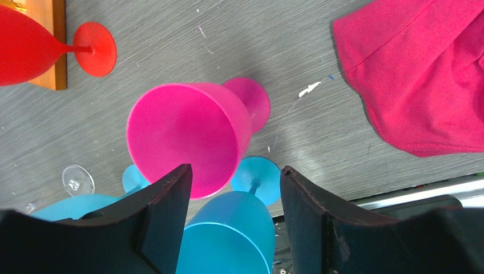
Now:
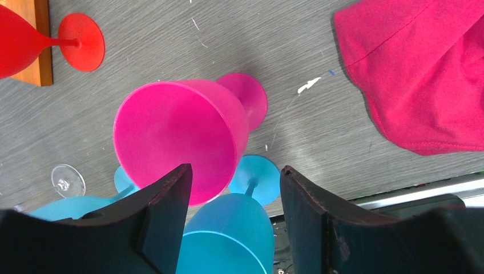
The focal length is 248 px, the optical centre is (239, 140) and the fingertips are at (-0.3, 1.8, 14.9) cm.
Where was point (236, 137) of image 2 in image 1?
[240, 137]
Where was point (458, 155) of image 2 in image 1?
[454, 157]
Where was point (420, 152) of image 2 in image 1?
[417, 154]
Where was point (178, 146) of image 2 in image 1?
[186, 146]
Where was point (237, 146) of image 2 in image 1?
[240, 145]
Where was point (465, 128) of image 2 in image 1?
[459, 130]
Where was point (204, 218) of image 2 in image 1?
[208, 211]
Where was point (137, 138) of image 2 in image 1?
[148, 138]
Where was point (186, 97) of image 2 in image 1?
[195, 98]
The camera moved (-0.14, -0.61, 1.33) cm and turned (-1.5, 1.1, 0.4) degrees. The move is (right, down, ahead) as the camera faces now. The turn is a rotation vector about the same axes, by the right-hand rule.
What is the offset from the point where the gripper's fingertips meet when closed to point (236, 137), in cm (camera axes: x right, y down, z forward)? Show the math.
In image 1: (240, 137)
Lens distortion: small
With the camera's turn undone = (240, 137) rotated by (1.5, -1.1, -0.4) degrees = (235, 131)
Disparity in y = 131 - 137 = -6 px, too small to triangulate
Estimated depth: about 14.4 cm
Right of the camera = (x - centre x) * depth / focal length = (236 - 239) * 14.4 / 248 = -0.2 cm
Down from the camera = (y - centre y) * depth / focal length = (137 - 140) * 14.4 / 248 = -0.2 cm
Offset = (right, down, depth) - fingertips = (-0.2, -0.2, 14.4) - (-0.3, 1.8, 14.9) = (0.1, -2.0, -0.5) cm
Would the fingertips close on that exact spot? maybe
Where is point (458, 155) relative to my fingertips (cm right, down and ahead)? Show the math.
In image 1: (454, 157)
Lens distortion: small
With the camera's turn undone = (454, 157) rotated by (1.5, -1.1, -0.4) degrees = (446, 149)
Disparity in x = 446 - 458 = -12 px
Pixels from centre = 446 - 239 = 207 px
Depth = (focal length * move right - pixels from centre * move ahead) / disparity = (248 * (-0.14) - 207 * 1.33) / (-12) = (-34.72 - 275.31) / (-12) = -310.03 / (-12) = 25.8 cm
Right of the camera: about 23.1 cm
Down from the camera: about 1.6 cm
Offset = (right, down, depth) - fingertips = (23.1, 1.6, 25.8) - (-0.3, 1.8, 14.9) = (23.4, -0.2, 10.9) cm
Would the fingertips close on that exact spot? no
